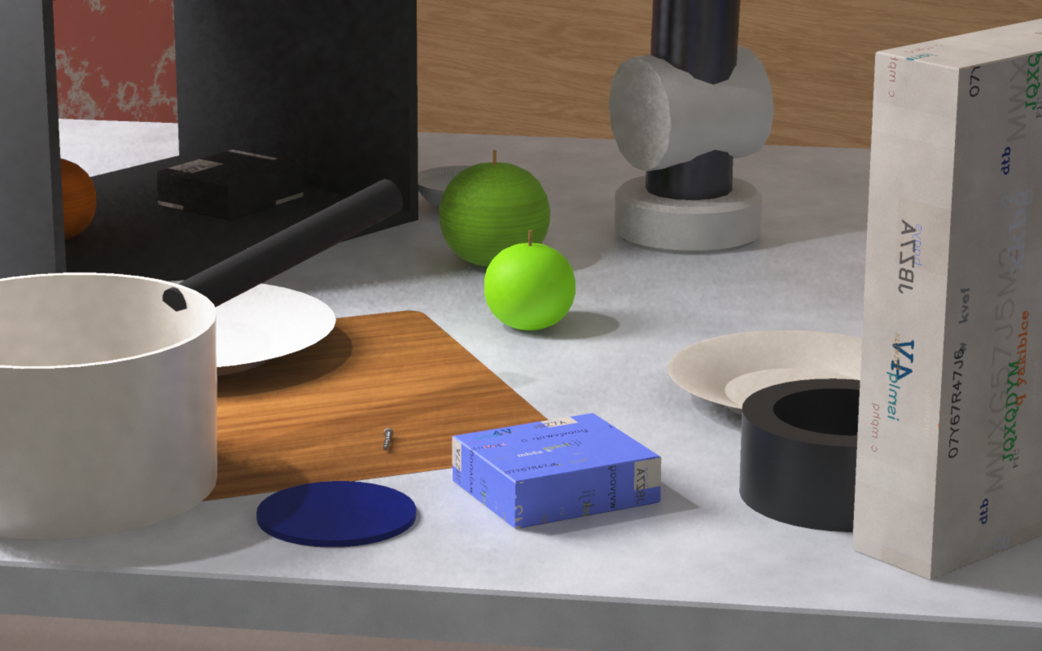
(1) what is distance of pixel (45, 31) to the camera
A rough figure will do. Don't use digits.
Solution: One hundred sixty-six centimetres.
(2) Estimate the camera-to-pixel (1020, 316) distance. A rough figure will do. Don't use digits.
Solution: One hundred thirty-two centimetres.
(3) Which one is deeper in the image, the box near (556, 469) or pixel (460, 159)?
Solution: Pixel (460, 159).
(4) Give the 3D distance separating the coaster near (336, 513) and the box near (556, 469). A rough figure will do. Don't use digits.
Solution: Twelve centimetres.
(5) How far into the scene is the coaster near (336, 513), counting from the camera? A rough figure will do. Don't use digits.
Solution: One hundred forty centimetres.
